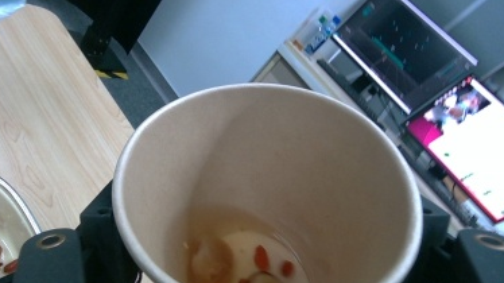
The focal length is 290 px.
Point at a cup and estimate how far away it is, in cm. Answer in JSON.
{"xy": [258, 166], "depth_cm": 12.0}
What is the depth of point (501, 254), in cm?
5.7
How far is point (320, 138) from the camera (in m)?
0.097
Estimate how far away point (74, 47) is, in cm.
55.6
